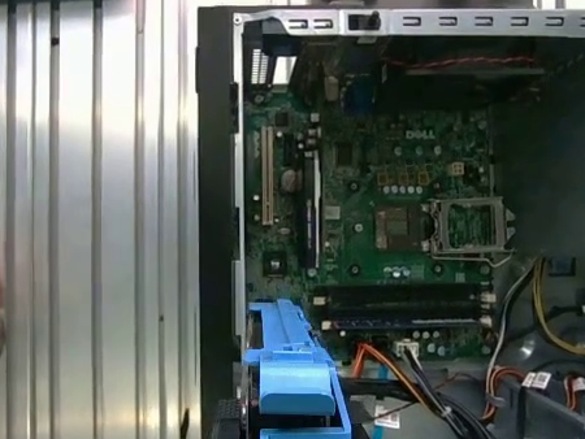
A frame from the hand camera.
pixel (151,121) z-depth = 47.3 centimeters
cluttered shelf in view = 0
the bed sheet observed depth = no bed sheet in this image
blue bracket (x, y) = (297,430)
